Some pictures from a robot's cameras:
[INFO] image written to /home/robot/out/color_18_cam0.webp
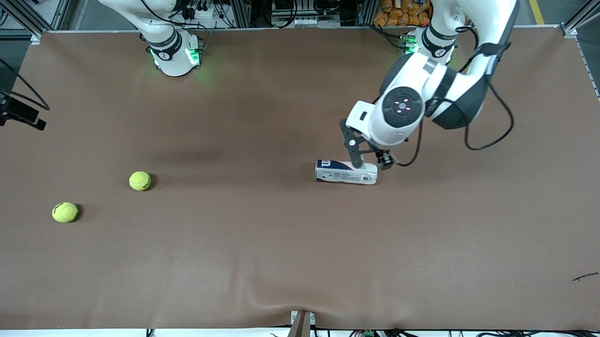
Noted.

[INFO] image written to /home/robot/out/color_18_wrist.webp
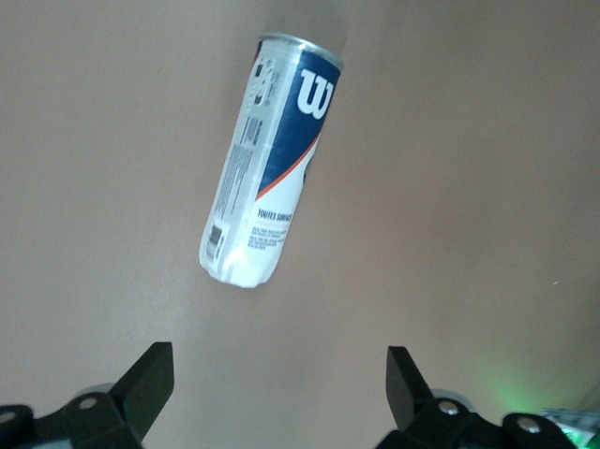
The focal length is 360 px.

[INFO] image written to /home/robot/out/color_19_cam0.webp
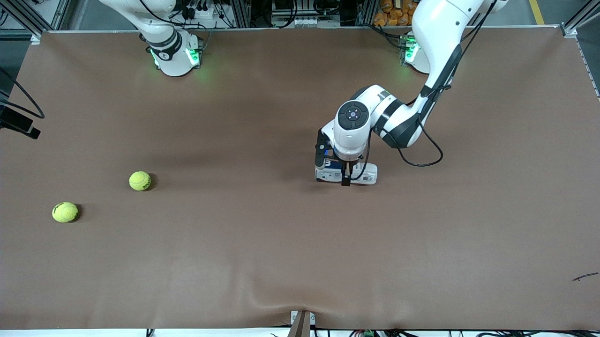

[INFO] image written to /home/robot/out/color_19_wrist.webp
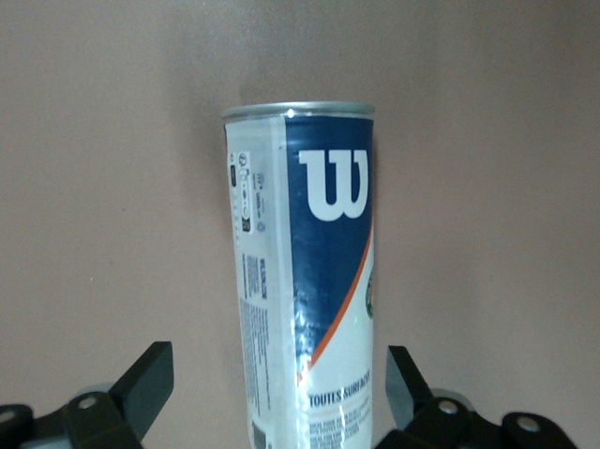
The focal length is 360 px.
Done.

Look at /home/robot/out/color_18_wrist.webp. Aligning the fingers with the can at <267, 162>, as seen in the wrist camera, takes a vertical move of 104 mm up.
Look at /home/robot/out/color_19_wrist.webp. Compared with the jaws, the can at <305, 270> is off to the right.
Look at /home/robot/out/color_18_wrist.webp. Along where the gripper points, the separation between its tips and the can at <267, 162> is 143 mm.
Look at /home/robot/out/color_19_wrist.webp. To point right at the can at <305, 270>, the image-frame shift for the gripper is up.
